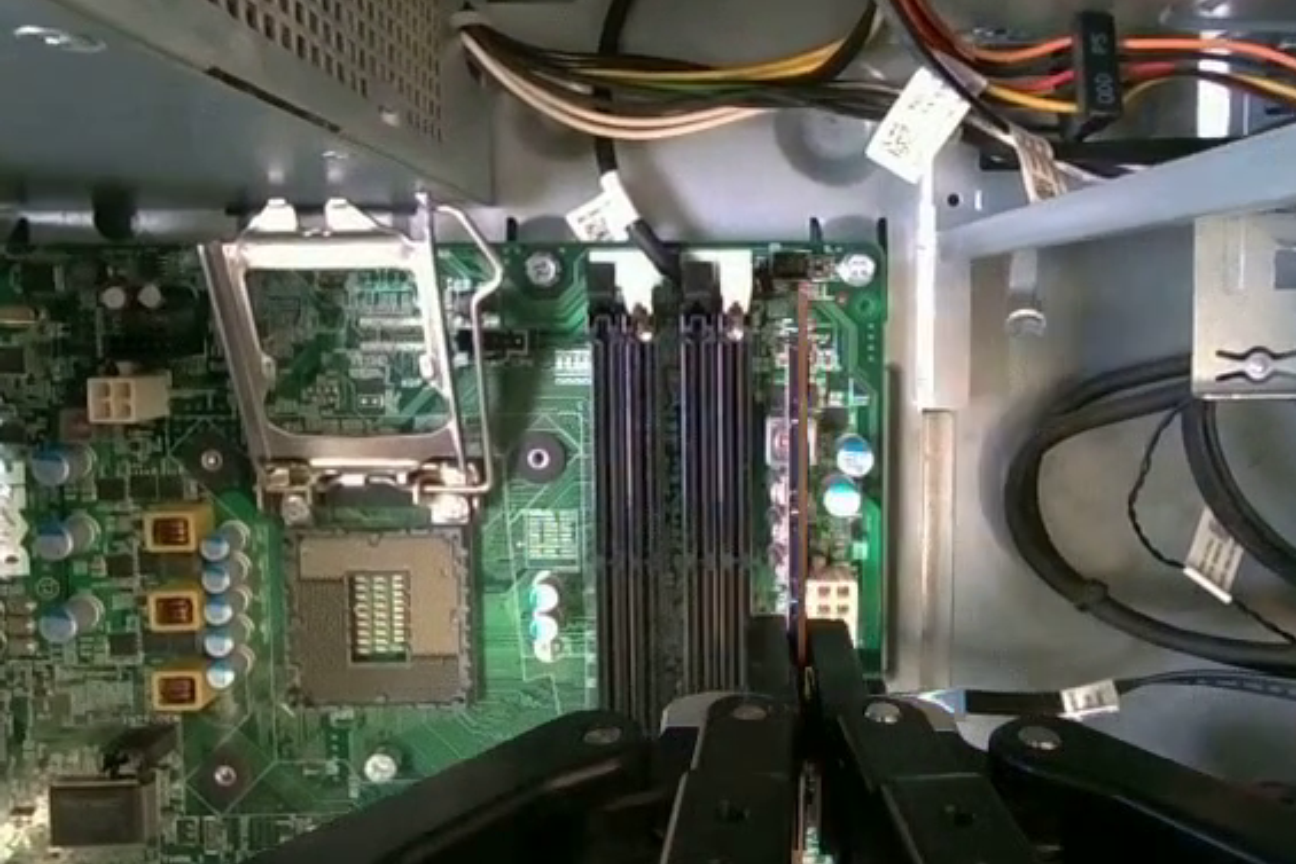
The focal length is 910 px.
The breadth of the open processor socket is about 1.6 in.
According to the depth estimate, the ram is 8.1 in from the camera.
